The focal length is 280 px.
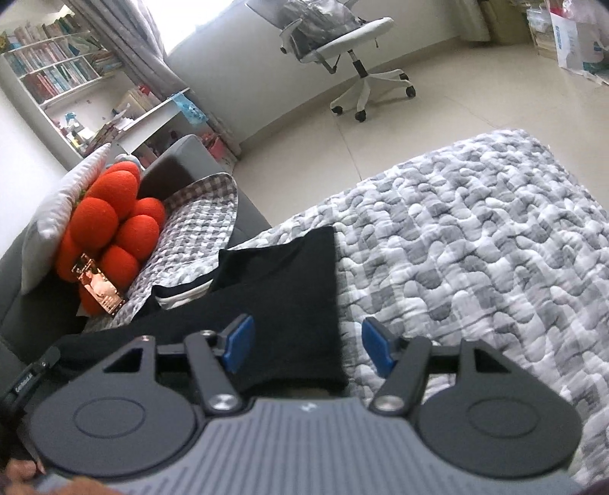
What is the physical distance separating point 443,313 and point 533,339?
0.210 feet

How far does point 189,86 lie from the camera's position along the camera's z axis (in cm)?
178.3

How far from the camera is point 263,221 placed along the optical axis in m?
1.04

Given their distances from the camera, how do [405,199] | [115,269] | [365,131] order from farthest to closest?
1. [365,131]
2. [115,269]
3. [405,199]

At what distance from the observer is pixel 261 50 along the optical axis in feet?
5.47

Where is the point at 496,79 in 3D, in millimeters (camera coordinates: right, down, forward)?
(1008, -918, 1030)

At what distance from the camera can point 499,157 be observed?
8.90 inches

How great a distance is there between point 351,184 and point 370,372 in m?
1.01

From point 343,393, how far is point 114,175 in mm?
708

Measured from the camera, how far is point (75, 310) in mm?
652

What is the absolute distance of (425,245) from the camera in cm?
20.8

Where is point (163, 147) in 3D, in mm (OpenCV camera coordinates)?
(-1005, -737, 1704)

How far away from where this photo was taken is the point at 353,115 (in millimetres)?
1532

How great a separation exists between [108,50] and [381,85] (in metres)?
2.01

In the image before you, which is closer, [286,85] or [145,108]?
[145,108]

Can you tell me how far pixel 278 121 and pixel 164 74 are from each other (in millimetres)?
996

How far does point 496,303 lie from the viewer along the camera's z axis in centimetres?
14.7

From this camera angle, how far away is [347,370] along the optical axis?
0.533 feet

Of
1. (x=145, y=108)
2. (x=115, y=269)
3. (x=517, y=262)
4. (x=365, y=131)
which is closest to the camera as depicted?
(x=517, y=262)

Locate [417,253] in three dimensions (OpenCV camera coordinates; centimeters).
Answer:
(8.6, 0.0, 20.7)

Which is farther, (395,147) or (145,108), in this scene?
(145,108)

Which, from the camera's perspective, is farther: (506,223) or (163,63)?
(163,63)

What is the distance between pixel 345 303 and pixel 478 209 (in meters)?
0.14
